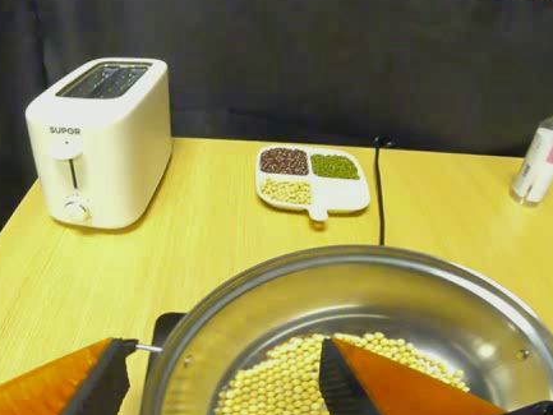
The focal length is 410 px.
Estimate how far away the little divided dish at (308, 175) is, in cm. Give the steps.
Real size ≈ 15.2 cm
Opposite edges: (255, 180), (366, 187)
Size in the image = √((366 - 255)² + (187 - 180)²) = 111 px
Distance from the camera = focal length × real size / size in the image = 410 × 15.2 / 111 = 56.1 cm
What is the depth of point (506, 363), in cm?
20.2
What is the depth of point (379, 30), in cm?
55.8
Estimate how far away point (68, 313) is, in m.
0.343
